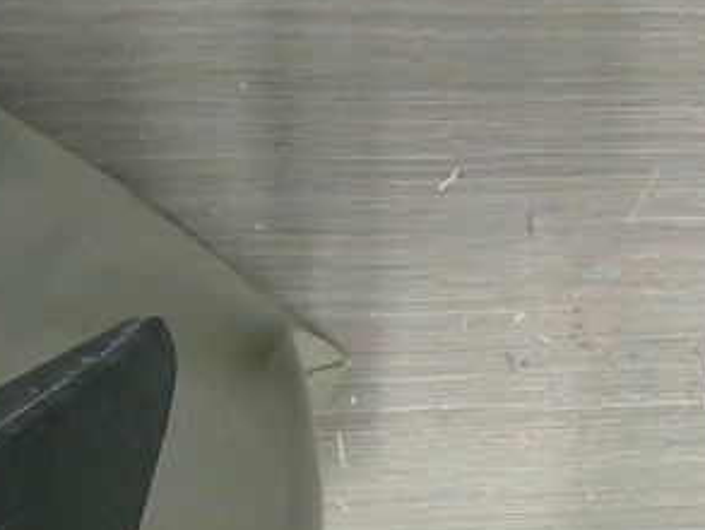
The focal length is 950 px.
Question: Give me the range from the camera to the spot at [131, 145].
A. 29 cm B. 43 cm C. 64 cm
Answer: B

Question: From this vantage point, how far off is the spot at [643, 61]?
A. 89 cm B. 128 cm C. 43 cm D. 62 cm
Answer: C

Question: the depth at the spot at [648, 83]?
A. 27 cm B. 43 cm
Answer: B

